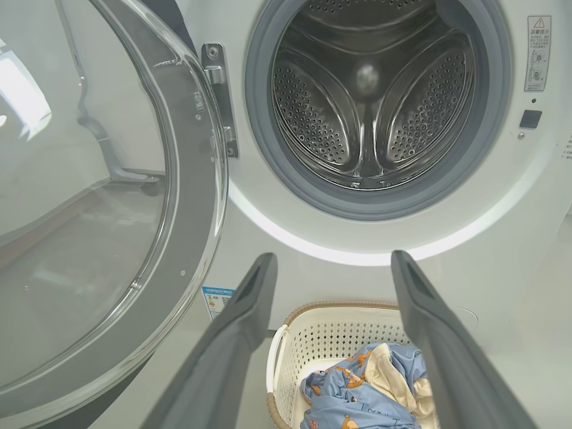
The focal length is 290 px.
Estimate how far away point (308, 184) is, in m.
0.421
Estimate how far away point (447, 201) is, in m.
0.419
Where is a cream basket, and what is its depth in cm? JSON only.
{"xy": [329, 339], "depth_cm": 49.0}
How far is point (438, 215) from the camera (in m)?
0.432
